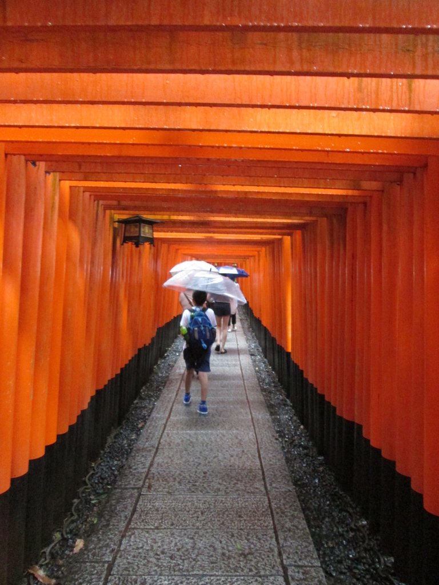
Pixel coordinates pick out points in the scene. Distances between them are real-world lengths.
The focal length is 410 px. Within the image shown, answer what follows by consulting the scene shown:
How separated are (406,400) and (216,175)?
2108mm

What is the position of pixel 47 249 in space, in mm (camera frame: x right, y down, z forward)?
(-1274, -320, 3010)

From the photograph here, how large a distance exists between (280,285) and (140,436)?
4132 mm

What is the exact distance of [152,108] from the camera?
7.54 ft

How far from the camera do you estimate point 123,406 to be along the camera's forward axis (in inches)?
233

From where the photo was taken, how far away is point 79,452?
3.92 metres

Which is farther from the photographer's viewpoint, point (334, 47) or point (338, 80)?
point (338, 80)

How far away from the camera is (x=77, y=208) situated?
361 centimetres

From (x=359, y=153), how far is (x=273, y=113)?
700 millimetres

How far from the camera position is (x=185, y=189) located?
366cm

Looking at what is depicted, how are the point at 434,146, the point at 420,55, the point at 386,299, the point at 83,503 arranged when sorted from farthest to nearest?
the point at 83,503 > the point at 386,299 > the point at 434,146 > the point at 420,55

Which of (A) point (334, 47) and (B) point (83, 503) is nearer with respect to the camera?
(A) point (334, 47)

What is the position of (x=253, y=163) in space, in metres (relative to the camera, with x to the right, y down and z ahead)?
(0.24, -0.91, 2.86)

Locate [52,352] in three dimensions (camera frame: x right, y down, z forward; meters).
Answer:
(-1.34, 0.48, 3.25)

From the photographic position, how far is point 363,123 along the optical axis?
2.27 meters

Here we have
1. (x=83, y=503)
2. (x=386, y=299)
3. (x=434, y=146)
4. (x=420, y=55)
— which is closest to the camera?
(x=420, y=55)

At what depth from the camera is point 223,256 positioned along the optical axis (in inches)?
574

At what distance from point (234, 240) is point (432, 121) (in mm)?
6085

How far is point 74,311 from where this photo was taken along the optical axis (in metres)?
3.58

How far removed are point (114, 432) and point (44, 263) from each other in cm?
322

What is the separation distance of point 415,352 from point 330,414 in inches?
85.1

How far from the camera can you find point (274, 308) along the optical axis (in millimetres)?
9023

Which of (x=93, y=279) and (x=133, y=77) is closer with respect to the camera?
(x=133, y=77)
